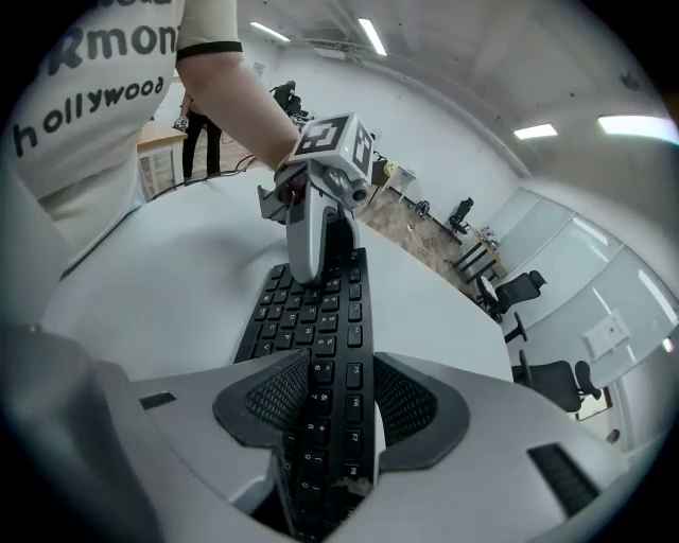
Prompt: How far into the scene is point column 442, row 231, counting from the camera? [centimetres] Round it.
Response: The camera is 383 centimetres from point column 442, row 231.

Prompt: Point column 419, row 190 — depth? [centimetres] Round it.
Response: The depth is 379 centimetres.

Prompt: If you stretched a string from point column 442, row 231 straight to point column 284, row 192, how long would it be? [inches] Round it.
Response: Estimated: 187 inches.

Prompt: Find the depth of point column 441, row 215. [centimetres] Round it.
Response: Estimated at 391 centimetres.

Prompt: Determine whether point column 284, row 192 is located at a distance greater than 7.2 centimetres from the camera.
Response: yep

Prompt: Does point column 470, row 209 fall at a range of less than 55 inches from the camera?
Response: nope

